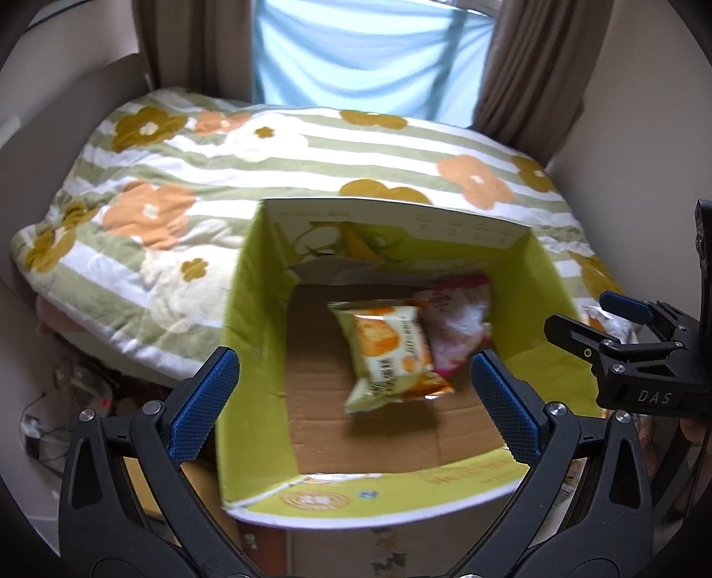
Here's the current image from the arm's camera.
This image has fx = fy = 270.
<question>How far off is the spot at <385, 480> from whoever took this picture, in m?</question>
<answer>Roughly 0.20 metres from the viewpoint.</answer>
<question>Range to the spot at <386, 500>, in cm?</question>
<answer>14 centimetres, roughly.</answer>
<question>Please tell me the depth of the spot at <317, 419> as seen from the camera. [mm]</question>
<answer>About 248 millimetres.</answer>
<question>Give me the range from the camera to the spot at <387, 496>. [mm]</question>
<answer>Approximately 152 millimetres.</answer>
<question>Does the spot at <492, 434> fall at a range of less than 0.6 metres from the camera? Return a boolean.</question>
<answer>true</answer>
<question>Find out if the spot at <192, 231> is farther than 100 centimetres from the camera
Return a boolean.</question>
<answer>false</answer>
